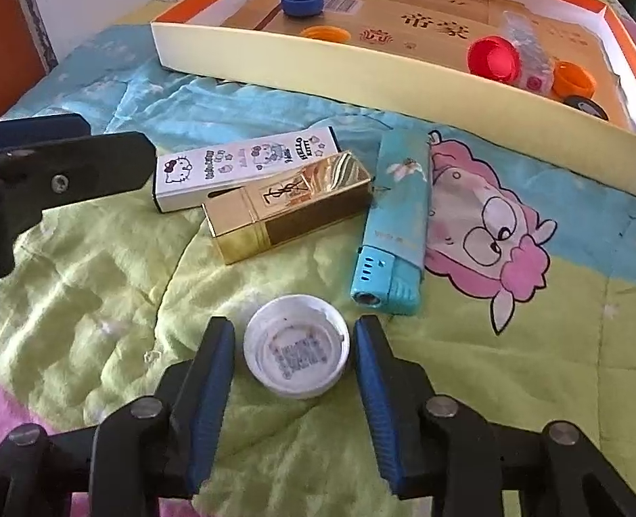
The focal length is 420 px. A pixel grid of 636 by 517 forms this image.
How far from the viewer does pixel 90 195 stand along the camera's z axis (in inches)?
4.12

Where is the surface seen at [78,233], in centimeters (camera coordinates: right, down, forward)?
(-10.1, -0.9, 15.5)

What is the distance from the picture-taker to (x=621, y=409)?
0.112 m

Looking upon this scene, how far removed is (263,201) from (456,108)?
102 mm

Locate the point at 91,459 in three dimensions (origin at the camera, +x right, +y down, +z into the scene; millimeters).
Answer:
(-41, 39, 63)

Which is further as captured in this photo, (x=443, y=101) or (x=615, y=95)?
(x=615, y=95)

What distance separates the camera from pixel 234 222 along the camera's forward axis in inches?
5.45

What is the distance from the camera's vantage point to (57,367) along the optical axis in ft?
0.403

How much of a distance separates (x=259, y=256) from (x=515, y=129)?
0.425 ft

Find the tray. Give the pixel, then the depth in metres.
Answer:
(394,80), 0.177 metres

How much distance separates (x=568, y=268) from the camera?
145 mm

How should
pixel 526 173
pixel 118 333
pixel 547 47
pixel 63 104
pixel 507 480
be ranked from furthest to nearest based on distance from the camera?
1. pixel 547 47
2. pixel 63 104
3. pixel 526 173
4. pixel 118 333
5. pixel 507 480

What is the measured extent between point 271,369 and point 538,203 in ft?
0.427

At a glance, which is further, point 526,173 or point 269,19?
point 269,19

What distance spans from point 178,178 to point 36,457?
12.3 centimetres

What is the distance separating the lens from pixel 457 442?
0.071 meters

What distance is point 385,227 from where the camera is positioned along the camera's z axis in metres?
0.145

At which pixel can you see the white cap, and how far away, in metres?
[296, 348], 0.121 metres

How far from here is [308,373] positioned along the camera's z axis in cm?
11.7
